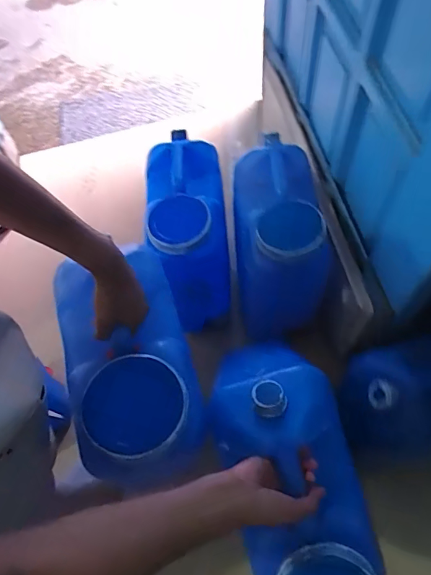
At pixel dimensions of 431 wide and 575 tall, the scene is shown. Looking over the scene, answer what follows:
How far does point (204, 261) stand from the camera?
33.14 inches

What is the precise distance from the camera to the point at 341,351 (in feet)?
3.24

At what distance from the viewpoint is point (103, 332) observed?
54.7 cm

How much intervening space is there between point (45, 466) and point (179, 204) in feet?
1.62

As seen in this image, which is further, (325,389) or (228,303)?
(228,303)

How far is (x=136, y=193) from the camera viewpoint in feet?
4.35

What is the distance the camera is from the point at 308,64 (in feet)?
3.03

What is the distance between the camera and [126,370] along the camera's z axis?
1.685ft

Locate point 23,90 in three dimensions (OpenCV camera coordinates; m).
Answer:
(-0.764, -0.784, 1.716)

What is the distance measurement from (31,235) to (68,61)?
1.61m

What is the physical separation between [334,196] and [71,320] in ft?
1.87

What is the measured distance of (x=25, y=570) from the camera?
0.979 feet

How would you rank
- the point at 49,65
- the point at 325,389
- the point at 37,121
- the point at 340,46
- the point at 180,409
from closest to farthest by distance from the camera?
the point at 180,409
the point at 325,389
the point at 340,46
the point at 37,121
the point at 49,65

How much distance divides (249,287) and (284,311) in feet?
0.32

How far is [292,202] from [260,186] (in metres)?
0.09

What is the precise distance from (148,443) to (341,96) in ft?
2.31

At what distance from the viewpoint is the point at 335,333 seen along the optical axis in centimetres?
98.4

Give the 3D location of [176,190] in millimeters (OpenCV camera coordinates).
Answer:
(-73, -183, 812)

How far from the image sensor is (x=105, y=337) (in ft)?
1.80

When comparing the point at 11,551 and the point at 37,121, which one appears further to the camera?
the point at 37,121

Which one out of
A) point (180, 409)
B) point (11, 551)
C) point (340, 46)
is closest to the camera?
point (11, 551)

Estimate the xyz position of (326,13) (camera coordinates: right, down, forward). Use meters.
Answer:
(0.194, -0.478, 0.750)

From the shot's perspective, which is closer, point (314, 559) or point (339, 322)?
point (314, 559)
